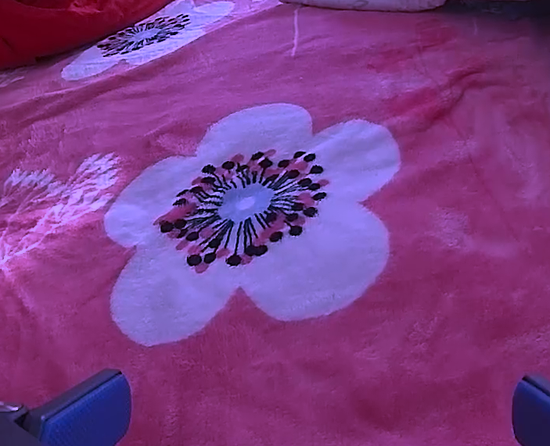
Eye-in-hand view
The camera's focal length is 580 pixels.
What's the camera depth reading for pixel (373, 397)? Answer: roughly 11.3 in
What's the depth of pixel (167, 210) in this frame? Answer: roughly 16.6 in
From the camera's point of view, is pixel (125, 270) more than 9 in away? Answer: yes
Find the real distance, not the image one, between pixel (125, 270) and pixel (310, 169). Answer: roughly 6.1 in
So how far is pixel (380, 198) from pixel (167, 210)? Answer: roughly 6.1 in
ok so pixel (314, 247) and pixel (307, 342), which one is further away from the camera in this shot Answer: pixel (314, 247)
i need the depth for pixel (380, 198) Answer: roughly 15.6 in
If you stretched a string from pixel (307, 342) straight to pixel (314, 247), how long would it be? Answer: roughly 2.9 in
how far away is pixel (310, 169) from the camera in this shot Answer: roughly 17.1 in
